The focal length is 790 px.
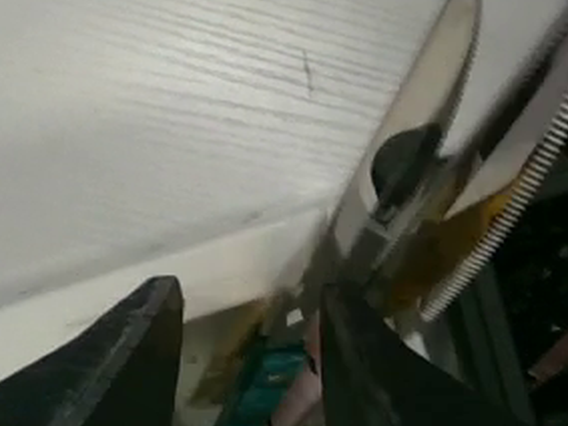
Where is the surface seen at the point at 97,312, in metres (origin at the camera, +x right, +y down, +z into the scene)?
(-0.044, 0.023, 0.183)

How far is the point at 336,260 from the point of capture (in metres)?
0.155

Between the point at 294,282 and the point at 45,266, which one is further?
the point at 45,266

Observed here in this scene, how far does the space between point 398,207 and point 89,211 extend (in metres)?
0.204

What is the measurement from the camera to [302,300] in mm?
174

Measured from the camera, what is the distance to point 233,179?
311 millimetres

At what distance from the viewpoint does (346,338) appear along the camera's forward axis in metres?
0.112

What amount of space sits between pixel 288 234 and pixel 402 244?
0.160ft

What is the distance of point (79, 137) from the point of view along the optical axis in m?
0.312

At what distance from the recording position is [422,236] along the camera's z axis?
0.131 metres

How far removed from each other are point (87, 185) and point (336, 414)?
21.6cm

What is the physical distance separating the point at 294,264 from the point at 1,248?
0.582 feet

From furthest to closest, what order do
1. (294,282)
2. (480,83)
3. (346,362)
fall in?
1. (480,83)
2. (294,282)
3. (346,362)

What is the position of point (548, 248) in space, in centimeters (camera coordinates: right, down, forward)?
(6.7, 0.9, 20.0)

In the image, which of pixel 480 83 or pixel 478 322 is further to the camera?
pixel 480 83

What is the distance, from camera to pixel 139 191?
312 millimetres

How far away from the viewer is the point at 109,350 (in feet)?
0.348

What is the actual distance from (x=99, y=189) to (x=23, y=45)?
0.066 m

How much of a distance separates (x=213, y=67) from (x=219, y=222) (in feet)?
0.200

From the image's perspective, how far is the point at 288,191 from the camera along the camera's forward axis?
0.310m

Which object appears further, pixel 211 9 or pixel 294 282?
pixel 211 9

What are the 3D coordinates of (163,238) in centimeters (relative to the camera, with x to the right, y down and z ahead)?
(-4.8, 1.0, 31.2)

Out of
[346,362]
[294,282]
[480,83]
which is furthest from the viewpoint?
[480,83]
